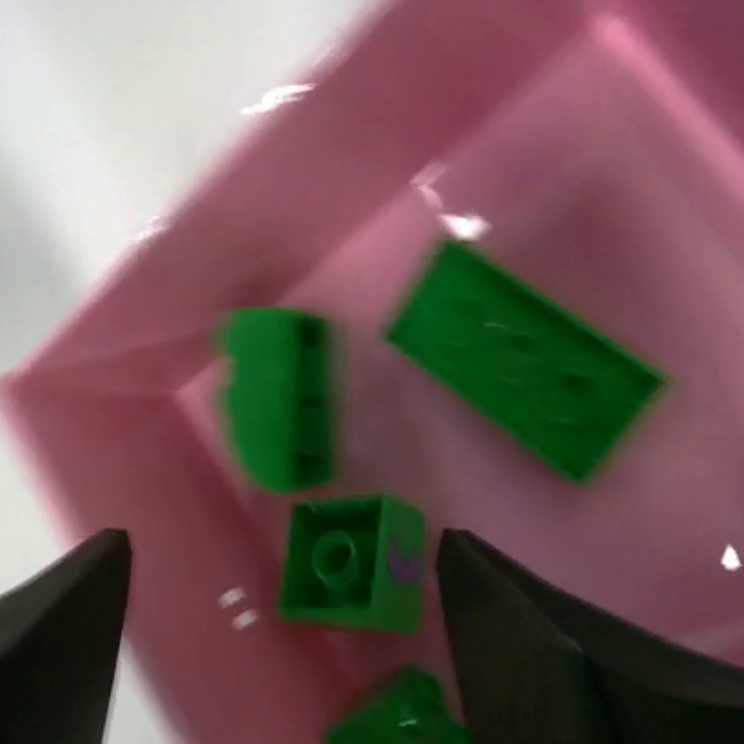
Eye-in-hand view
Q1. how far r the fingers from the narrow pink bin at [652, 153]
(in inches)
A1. Approx. 5.1 inches

